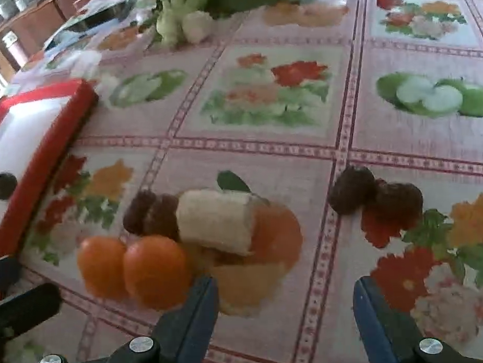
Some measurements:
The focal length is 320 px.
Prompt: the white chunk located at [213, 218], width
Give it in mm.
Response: 28 mm

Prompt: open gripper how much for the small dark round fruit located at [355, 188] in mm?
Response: 19 mm

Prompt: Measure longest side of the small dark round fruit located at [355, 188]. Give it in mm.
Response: 26 mm

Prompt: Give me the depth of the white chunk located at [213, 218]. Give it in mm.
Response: 149 mm

